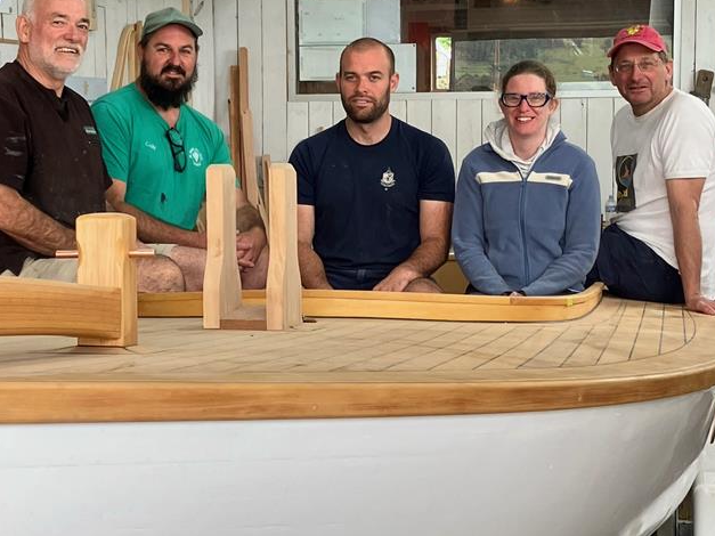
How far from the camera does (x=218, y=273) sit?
244cm

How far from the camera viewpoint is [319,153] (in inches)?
150

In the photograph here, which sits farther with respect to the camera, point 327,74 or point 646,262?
point 327,74

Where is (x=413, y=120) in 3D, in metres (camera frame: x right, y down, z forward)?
(0.28, -0.74, 6.26)

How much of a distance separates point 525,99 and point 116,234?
4.87 ft

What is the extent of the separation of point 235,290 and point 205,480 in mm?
817

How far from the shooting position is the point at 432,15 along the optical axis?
6153mm

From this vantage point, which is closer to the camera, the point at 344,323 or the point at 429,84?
the point at 344,323

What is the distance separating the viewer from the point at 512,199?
3.31 metres

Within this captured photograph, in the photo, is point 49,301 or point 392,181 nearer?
point 49,301

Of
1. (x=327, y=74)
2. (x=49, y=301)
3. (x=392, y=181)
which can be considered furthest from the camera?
(x=327, y=74)

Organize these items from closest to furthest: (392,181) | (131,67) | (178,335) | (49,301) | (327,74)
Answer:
(49,301)
(178,335)
(392,181)
(131,67)
(327,74)

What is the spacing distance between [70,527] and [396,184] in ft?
7.03

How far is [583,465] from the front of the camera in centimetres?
209

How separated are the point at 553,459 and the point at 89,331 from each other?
787 mm

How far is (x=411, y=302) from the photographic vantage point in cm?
280

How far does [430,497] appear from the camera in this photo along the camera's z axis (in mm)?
1924

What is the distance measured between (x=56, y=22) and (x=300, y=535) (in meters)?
1.90

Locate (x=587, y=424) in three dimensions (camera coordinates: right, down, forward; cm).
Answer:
(38, 26, 206)

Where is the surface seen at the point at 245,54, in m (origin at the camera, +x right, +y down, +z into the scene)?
(-0.58, -1.11, 6.45)

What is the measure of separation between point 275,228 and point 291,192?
0.26 feet

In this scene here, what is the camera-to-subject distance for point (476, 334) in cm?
257

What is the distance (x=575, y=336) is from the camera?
2.59 meters
